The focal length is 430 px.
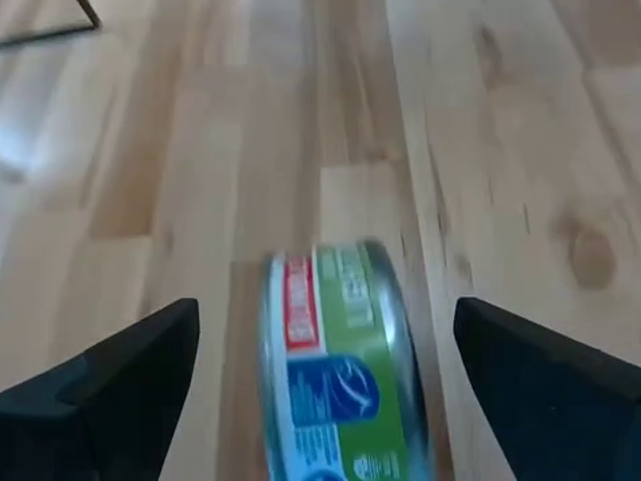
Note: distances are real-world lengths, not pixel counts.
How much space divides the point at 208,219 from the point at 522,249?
14.6 centimetres

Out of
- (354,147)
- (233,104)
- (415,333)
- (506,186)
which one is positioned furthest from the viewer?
(233,104)

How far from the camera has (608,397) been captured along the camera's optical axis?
0.065 meters

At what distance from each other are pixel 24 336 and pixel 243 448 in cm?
12.4

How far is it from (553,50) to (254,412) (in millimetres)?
236

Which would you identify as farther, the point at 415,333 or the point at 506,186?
the point at 506,186

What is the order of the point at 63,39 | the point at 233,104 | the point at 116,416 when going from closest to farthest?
the point at 116,416
the point at 233,104
the point at 63,39

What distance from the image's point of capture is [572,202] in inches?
7.68

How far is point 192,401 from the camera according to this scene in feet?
0.576

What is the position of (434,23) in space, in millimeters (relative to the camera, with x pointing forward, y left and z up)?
(261, -67, 129)

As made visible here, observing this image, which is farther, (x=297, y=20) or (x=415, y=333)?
(x=297, y=20)

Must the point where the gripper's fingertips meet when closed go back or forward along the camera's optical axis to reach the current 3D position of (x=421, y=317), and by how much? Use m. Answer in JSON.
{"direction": "forward", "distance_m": 0.070}

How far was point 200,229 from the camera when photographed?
215 mm

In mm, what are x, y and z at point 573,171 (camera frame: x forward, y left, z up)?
(202, -114, 31)

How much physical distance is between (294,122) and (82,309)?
0.481ft

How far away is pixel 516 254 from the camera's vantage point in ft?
0.615

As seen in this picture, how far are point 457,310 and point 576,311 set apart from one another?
0.301 ft

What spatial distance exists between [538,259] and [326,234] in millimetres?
91

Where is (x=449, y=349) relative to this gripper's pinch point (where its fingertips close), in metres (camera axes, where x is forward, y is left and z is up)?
(0.063, -0.047, -0.023)

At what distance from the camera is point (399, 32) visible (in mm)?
261

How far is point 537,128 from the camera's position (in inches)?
8.47

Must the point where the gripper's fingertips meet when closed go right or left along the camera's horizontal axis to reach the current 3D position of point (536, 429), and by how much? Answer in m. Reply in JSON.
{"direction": "right", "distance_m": 0.036}

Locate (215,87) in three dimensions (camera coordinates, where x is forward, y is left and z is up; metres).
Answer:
(0.263, 0.065, 0.094)

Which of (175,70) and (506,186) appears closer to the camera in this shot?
(506,186)

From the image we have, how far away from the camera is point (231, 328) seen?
188 mm

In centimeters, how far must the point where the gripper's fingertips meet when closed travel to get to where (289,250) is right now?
9.6

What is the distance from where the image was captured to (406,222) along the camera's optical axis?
0.661ft
